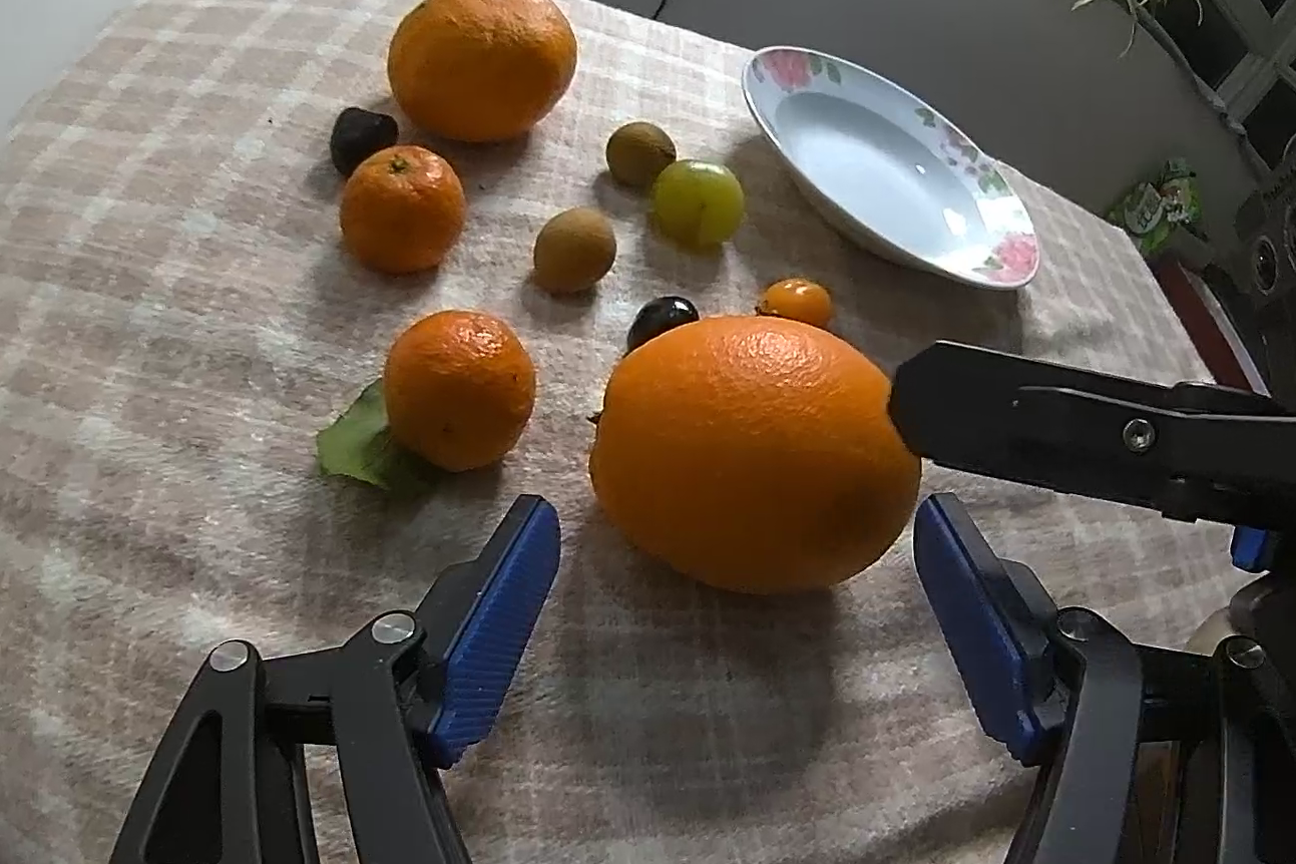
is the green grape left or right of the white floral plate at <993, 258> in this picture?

Left.

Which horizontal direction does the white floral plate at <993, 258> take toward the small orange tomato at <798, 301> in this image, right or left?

Left.

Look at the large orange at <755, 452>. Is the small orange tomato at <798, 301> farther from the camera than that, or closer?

Farther.

